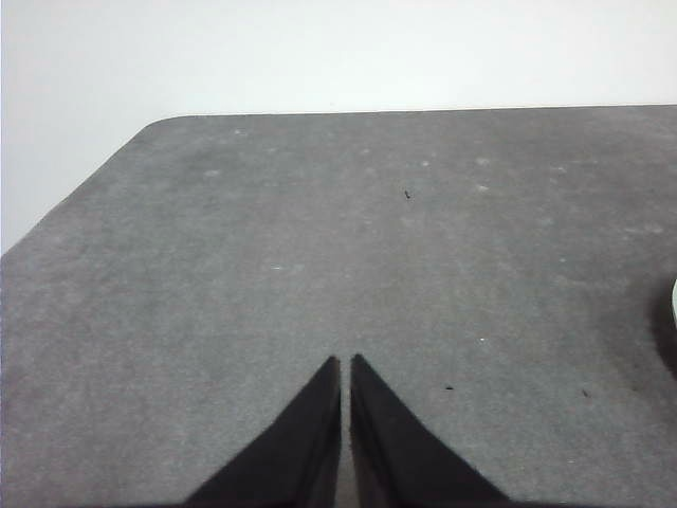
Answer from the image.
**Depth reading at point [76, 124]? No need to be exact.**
The camera is separated from point [76, 124] by 70 cm.

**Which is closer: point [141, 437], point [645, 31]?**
From the camera's viewpoint, the closer of point [141, 437] and point [645, 31] is point [141, 437].

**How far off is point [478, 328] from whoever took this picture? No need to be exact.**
The estimated depth of point [478, 328] from the camera is 31 cm.

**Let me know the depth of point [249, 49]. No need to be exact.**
The z-distance from the camera to point [249, 49] is 65 cm.

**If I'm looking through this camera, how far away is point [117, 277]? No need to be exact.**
In this image, the depth of point [117, 277] is roughly 36 cm.

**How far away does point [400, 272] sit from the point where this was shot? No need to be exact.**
Point [400, 272] sits 36 cm from the camera.

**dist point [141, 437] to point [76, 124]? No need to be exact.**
Straight-line distance, point [141, 437] to point [76, 124]: 61 cm.

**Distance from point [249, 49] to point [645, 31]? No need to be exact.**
Point [249, 49] lies at a distance from point [645, 31] of about 53 cm.

